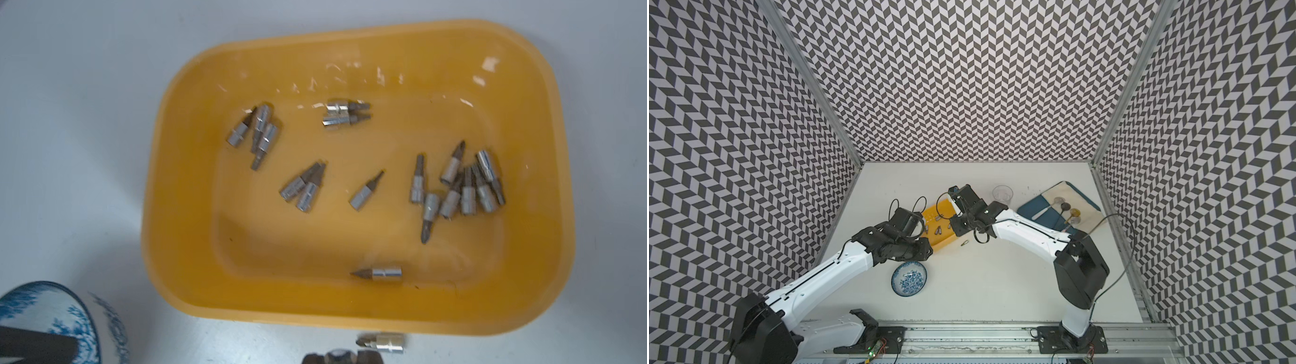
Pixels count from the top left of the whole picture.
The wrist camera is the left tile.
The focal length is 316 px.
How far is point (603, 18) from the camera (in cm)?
23.7
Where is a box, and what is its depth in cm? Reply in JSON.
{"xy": [550, 280], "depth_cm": 15.6}
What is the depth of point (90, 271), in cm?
26.7
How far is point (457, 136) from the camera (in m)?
0.233
